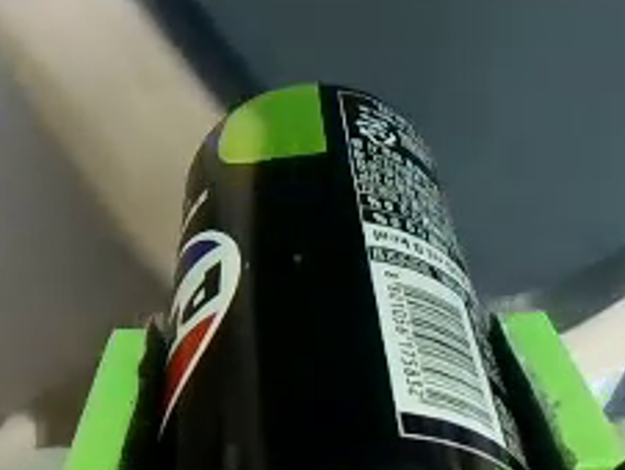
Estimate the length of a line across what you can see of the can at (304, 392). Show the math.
Actual size ≈ 4.2 cm
Edges: (164, 397), (502, 386)
Size in the image = √((502 − 164)² + (397 − 386)²) = 338 px
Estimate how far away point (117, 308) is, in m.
0.375
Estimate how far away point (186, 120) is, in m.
0.349
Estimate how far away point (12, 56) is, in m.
0.338
